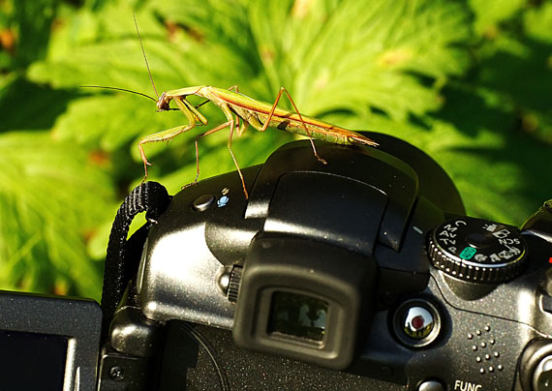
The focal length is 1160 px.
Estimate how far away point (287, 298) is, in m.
0.251
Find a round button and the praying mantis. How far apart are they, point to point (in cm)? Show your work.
Round button: pixel (416, 322), depth ≈ 25.3 cm
Praying mantis: pixel (240, 120), depth ≈ 34.1 cm
Difference across the image ≈ 6.5 cm
Depth difference = 34.1 - 25.3 = 8.8 cm
Distance = sqrt(difference across the image^2 + depth difference^2) = sqrt(6.5^2 + 8.8^2) = 10.9 cm
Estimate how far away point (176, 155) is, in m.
0.416
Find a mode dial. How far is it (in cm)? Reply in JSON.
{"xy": [477, 250], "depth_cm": 25.3}
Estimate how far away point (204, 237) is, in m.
0.262
